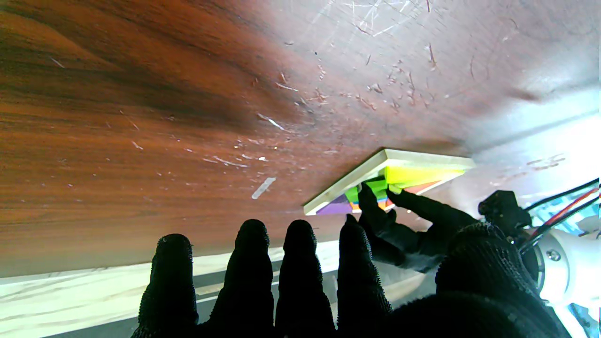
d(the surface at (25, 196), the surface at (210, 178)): 136 millimetres
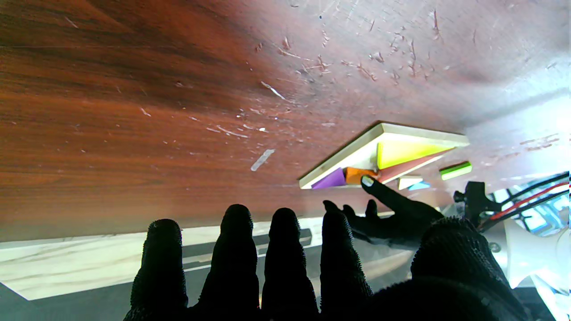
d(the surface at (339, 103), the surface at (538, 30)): 133 millimetres
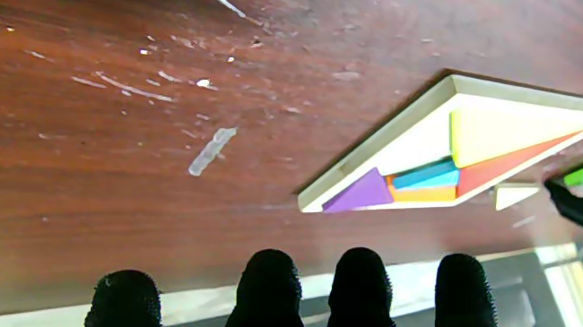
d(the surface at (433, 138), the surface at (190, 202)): 161 millimetres
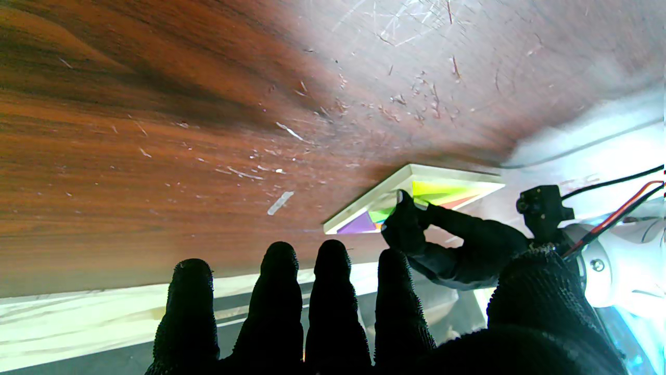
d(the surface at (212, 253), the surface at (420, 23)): 376 millimetres
